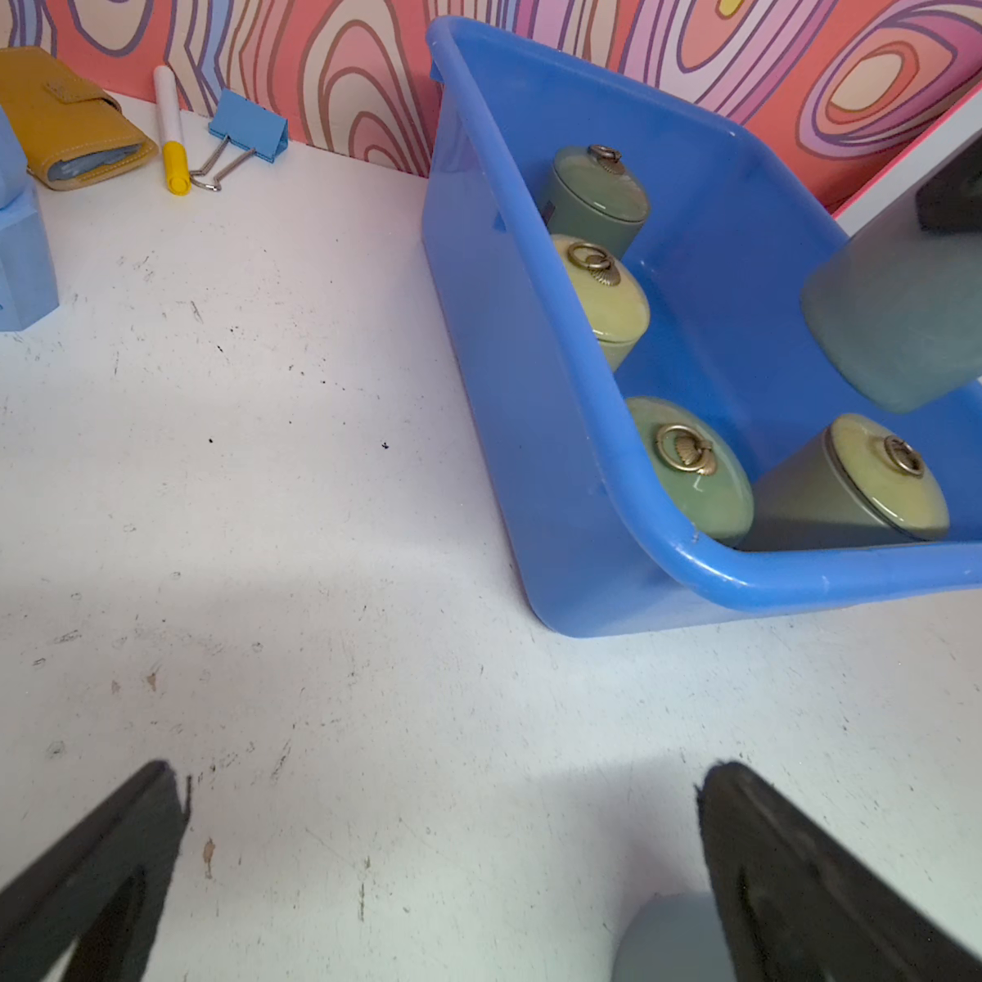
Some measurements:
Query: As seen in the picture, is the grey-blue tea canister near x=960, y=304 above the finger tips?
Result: Yes.
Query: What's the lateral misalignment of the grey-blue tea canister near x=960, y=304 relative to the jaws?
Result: Right: 21.0 centimeters.
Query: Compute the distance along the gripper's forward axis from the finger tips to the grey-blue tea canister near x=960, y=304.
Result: 16.6 centimeters.
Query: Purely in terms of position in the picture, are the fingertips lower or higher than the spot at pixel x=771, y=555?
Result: Lower.
